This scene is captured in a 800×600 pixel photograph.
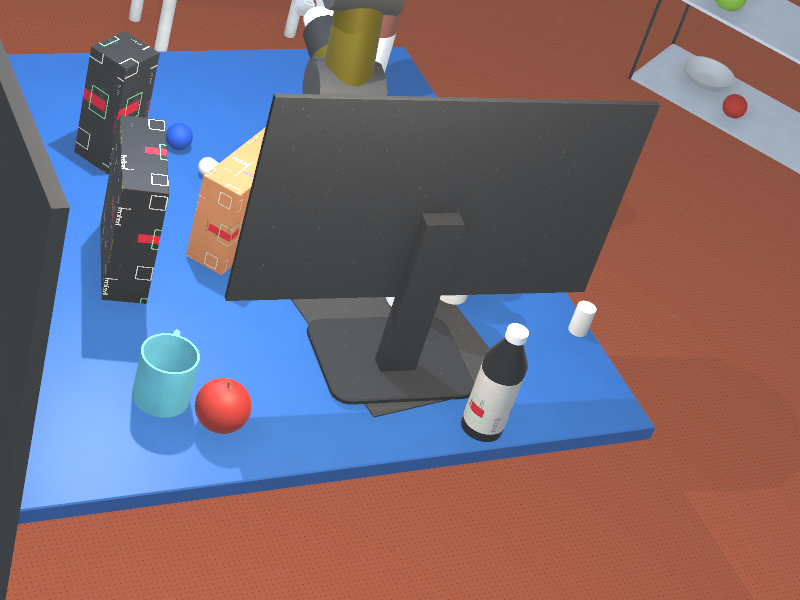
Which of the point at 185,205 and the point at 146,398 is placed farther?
the point at 185,205

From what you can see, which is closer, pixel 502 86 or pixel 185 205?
pixel 185 205

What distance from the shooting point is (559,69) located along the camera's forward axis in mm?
4625

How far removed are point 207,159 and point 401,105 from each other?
2.016ft

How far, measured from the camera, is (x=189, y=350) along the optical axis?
2.432 m

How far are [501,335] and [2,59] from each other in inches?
36.90

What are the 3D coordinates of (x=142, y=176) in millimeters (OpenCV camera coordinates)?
(-351, -168, 2474)

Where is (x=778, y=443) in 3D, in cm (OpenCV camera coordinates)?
(77.4, 29.4, 371.5)

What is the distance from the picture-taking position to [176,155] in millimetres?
2870

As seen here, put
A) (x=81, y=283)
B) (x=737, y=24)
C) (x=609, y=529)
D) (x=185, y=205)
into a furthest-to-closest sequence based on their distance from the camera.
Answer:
(x=737, y=24)
(x=609, y=529)
(x=185, y=205)
(x=81, y=283)

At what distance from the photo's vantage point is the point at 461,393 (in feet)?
8.489

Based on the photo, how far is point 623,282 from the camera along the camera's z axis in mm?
4003

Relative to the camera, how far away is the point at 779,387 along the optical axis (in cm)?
385.6

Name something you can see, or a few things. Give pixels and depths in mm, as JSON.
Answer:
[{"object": "ball", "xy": [179, 136], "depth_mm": 2852}]

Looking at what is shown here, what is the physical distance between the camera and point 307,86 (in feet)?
9.137

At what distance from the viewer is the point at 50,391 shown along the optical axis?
2.409 metres

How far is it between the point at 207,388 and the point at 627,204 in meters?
2.030

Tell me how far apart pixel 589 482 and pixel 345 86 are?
1.105 meters
